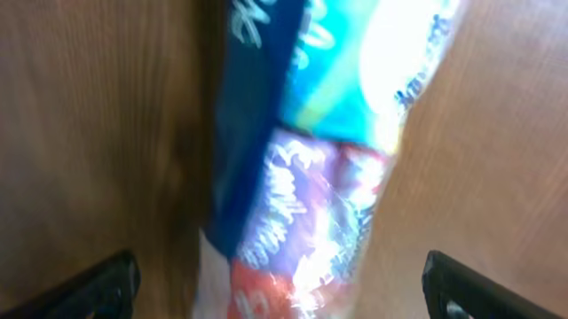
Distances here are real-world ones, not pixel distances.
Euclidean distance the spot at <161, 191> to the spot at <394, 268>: 152 millimeters
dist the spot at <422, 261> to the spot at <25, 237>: 289 millimeters
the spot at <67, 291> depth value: 66 millimeters
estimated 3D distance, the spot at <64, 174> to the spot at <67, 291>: 161 millimeters
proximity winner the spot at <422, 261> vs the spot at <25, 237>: the spot at <422, 261>
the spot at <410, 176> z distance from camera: 151 millimeters
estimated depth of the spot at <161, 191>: 182 millimeters
